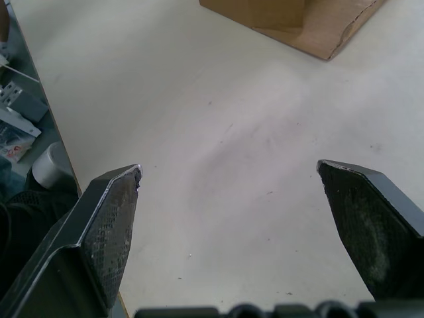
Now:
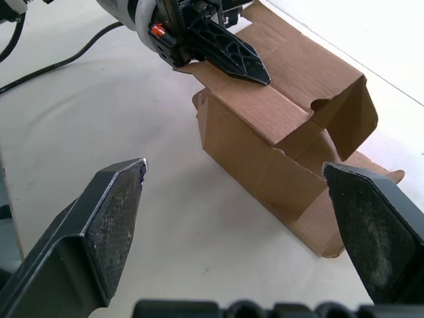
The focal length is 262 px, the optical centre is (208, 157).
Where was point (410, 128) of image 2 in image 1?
out of view
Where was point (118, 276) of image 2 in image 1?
on the gripper
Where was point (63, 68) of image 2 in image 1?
out of view
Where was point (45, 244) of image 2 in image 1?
on the gripper
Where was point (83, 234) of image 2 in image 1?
on the gripper
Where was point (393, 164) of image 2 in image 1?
out of view
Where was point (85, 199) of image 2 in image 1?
on the gripper
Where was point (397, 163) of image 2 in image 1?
out of view
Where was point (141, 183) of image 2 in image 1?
on the gripper
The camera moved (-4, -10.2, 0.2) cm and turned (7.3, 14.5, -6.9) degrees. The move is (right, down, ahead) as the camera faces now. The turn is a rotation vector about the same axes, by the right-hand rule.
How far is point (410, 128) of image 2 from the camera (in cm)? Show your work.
Same point in image 1: out of view, so can't triangulate
Depth by eye ≈ 25.7 cm
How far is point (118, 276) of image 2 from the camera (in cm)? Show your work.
Same point in image 1: it moves with the camera, so can't triangulate
Depth by eye ≈ 7.8 cm
